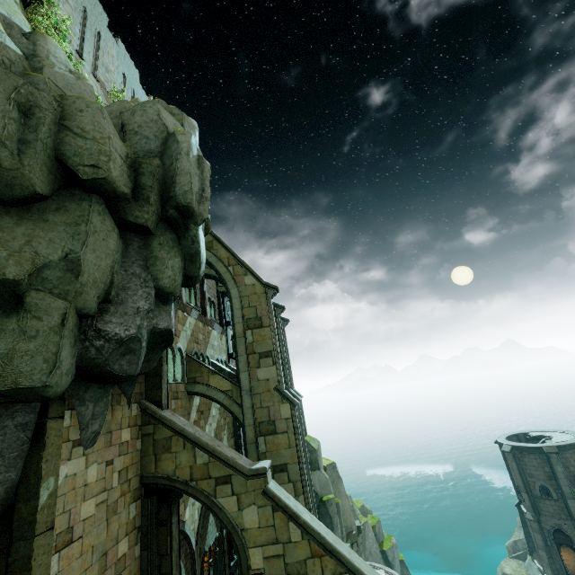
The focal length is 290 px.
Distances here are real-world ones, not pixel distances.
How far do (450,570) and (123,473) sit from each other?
53.7m

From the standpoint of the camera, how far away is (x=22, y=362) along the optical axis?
6.45 meters

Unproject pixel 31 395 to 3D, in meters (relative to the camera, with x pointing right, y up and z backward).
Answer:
(-5.86, -2.48, -6.59)

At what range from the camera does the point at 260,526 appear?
947 centimetres

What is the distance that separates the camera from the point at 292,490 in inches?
524

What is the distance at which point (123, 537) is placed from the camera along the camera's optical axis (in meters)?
8.90

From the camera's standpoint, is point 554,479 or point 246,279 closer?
point 246,279

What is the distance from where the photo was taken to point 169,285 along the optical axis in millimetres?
9961

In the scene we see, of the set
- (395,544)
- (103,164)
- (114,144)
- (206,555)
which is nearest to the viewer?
(103,164)

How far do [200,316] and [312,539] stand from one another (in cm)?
1352

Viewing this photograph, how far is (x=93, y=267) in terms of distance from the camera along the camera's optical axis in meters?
8.00

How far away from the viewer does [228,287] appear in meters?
16.8

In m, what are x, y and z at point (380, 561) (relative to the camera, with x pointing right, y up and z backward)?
(7.08, -20.88, -21.88)

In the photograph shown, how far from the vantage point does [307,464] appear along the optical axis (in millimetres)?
17391

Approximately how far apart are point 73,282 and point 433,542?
66.2 metres

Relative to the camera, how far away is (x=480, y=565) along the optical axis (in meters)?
39.9

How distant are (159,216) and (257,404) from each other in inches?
395

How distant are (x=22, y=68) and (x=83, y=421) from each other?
9.73m

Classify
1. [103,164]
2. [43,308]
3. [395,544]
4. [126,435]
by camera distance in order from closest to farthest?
[43,308] < [103,164] < [126,435] < [395,544]

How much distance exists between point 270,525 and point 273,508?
0.45 meters

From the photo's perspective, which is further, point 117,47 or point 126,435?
point 117,47

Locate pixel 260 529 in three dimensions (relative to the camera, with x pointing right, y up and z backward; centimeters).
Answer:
(-90, -795, -944)

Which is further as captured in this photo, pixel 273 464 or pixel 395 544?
pixel 395 544
